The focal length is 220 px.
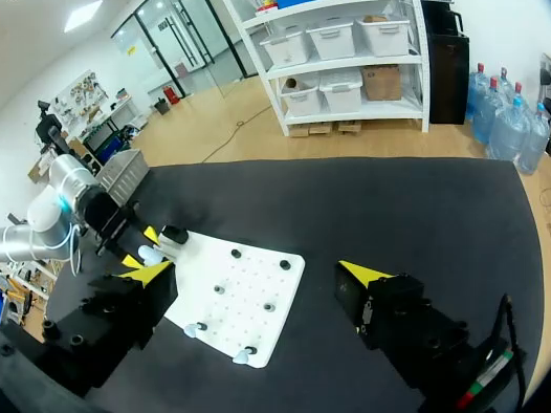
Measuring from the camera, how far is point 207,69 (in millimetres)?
3240

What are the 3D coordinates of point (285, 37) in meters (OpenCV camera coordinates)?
(0.078, -1.063, 1.102)

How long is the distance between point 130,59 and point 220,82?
2.302m

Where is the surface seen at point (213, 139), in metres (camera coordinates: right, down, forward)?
(-0.654, -0.695, 2.194)

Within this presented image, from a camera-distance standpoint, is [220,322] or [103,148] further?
[103,148]

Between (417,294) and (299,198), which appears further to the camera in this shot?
(299,198)

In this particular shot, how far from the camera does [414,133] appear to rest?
4.301 feet

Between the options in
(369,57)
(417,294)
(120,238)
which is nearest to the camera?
(417,294)

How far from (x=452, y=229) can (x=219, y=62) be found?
3.864m

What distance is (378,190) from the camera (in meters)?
0.313

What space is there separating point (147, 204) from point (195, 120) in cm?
267.0

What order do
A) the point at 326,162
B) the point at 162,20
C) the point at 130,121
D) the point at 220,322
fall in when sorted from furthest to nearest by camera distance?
the point at 130,121 > the point at 162,20 > the point at 326,162 > the point at 220,322

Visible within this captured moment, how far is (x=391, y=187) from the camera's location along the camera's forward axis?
30.8 centimetres

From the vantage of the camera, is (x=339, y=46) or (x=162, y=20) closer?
(x=339, y=46)

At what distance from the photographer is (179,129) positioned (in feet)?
9.018

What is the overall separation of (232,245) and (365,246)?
7.71 inches

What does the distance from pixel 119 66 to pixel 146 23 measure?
46.62 inches

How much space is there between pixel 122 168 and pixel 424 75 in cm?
170.3

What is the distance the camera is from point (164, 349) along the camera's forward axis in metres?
0.259

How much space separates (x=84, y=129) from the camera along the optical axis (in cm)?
275.7

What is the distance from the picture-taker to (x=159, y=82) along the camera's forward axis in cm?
363.6

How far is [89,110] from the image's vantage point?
110.05 inches

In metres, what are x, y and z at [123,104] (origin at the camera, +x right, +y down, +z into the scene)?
(-2.989, -1.955, 3.250)
